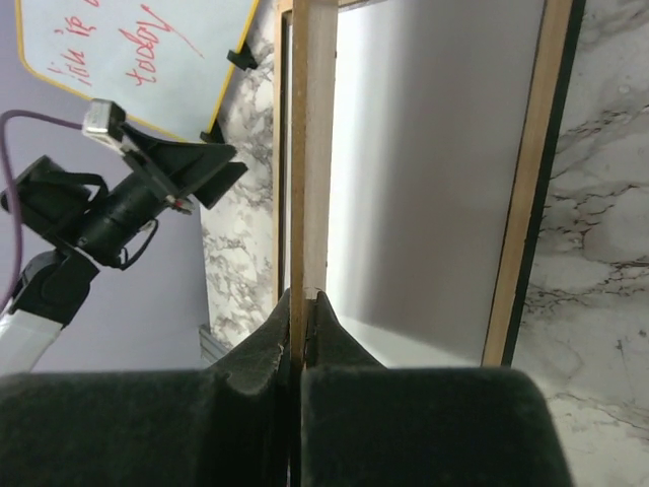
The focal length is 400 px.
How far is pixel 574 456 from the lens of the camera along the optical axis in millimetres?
295

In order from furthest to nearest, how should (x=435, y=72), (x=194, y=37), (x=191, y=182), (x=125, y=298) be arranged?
(x=125, y=298) > (x=194, y=37) > (x=191, y=182) > (x=435, y=72)

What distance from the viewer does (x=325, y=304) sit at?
0.121 m

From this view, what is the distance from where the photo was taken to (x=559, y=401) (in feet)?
0.979

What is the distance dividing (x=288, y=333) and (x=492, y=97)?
273mm

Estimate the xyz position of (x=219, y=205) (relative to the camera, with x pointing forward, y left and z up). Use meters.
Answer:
(0.717, 0.195, 0.074)

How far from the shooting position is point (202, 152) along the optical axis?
440 mm

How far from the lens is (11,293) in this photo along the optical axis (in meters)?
0.423

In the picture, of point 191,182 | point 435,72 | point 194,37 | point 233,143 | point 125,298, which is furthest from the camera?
point 125,298

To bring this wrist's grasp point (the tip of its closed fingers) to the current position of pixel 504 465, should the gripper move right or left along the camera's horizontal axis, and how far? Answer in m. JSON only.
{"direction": "right", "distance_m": 0.019}

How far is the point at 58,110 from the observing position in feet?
2.161

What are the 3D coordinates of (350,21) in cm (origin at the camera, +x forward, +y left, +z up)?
(40.0, -2.3, 22.8)

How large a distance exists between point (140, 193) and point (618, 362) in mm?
469

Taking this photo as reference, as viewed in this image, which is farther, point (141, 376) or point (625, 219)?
point (625, 219)

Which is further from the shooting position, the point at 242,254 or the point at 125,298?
the point at 125,298

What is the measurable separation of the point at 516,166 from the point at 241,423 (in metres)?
0.296

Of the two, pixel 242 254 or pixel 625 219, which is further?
pixel 242 254

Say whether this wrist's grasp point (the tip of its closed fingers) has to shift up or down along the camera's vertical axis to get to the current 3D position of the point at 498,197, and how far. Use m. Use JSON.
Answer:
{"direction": "up", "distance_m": 0.057}

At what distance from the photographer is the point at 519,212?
11.13 inches

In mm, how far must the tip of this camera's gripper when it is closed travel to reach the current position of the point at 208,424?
112

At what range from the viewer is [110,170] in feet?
2.371

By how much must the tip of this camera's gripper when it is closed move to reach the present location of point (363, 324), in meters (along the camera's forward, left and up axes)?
(0.309, -0.047, -0.070)

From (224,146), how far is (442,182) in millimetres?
243

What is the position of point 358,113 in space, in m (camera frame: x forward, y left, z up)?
(0.412, -0.032, 0.138)

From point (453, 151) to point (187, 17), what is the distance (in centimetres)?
40.4

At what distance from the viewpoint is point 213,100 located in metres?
0.599

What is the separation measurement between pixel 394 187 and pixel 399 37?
13.5 centimetres
